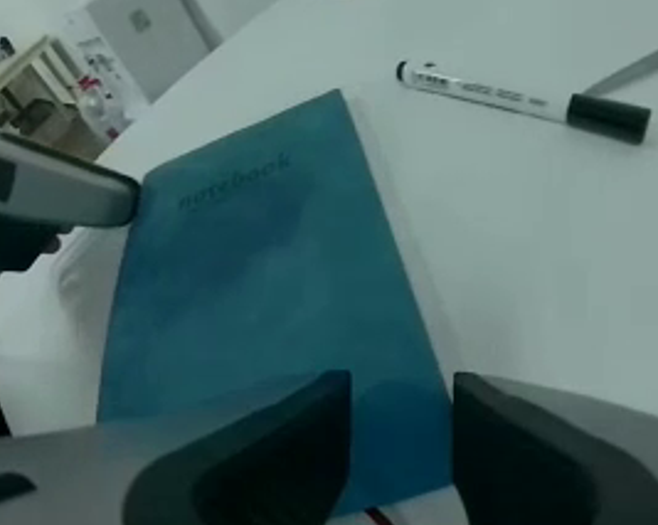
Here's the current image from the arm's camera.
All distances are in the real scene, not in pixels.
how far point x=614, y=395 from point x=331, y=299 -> Looks like 10.6cm.
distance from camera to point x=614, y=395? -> Approximately 9.9cm.
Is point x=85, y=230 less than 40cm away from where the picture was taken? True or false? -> true
